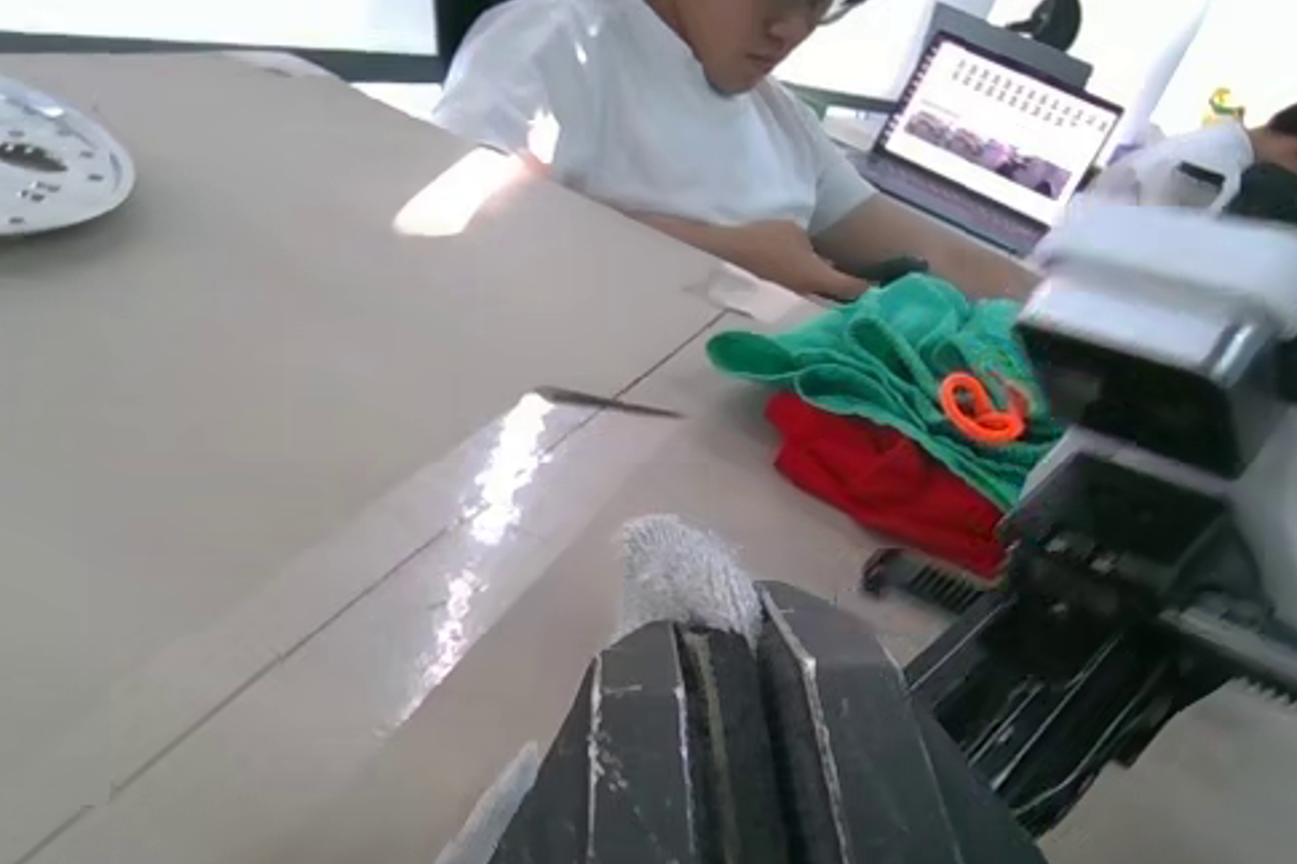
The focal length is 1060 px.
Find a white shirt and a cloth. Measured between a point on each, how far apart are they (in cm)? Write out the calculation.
White shirt: pixel (573, 76), depth ≈ 91.9 cm
Cloth: pixel (865, 469), depth ≈ 45.3 cm
Offset in the image plane ≈ 41.5 cm
Depth offset = 91.9 - 45.3 = 46.6 cm
Distance = √(offset in the image plane² + depth offset²) = √(41.5² + 46.6²) = 62.4 cm
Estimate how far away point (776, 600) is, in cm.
8.9
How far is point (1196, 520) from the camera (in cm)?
20.0
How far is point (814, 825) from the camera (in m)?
0.064
